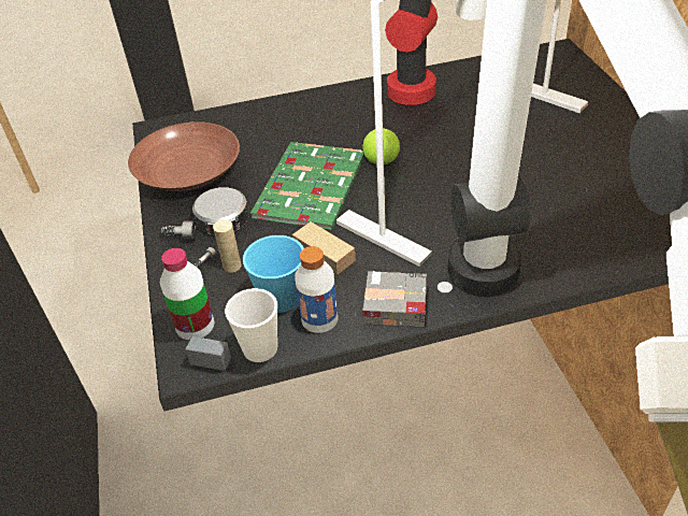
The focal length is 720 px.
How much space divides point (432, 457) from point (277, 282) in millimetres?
996

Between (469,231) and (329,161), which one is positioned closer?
(469,231)

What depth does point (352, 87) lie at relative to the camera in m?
1.430

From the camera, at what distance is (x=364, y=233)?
1.103 metres

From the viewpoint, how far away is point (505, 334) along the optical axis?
2.046m

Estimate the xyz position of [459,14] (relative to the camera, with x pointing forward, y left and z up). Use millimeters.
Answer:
(1076, -172, 362)

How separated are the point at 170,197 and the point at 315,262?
41.6 centimetres

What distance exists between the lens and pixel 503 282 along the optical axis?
39.14 inches

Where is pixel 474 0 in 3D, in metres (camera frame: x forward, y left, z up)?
(1.046, -0.189, 0.372)

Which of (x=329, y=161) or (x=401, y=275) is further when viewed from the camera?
(x=329, y=161)

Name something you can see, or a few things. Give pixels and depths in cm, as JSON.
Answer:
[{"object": "cup", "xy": [253, 313], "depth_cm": 95.6}, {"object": "cylinder", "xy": [227, 245], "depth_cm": 103.9}, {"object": "can", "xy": [220, 209], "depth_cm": 112.9}, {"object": "box", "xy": [395, 299], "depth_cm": 97.8}]

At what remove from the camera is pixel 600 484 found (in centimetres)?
170.6

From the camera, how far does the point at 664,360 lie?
0.496 m

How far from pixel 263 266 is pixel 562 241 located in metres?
0.445

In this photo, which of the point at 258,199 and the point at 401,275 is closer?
the point at 401,275

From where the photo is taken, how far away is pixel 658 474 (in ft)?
5.130

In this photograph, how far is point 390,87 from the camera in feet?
4.480

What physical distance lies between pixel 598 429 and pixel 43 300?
1.661 metres
